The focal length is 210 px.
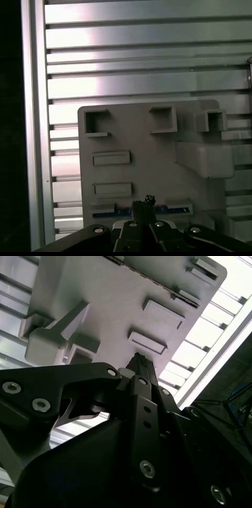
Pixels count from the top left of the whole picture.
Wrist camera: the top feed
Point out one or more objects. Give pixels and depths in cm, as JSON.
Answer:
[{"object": "grey holder tray", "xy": [135, 136], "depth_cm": 31.4}]

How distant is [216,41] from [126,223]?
0.32 metres

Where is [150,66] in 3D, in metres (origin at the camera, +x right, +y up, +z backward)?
(0.038, 0.094, -0.327)

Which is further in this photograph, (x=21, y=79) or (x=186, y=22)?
(x=21, y=79)

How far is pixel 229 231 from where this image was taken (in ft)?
0.90

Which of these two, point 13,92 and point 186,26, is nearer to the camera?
point 186,26

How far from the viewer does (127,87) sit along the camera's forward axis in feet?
1.07

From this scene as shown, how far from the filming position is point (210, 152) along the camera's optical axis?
0.18 m

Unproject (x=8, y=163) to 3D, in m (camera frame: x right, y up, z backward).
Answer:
(-0.641, -0.202, -1.130)

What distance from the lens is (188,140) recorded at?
315mm

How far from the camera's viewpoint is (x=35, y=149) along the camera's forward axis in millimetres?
320

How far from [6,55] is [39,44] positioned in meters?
0.99

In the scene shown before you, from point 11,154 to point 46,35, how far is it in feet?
3.25

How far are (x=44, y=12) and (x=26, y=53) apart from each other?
0.07m

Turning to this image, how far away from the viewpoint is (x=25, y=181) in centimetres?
112.3

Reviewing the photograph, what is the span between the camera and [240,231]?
31.4cm

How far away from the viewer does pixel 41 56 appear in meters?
0.33
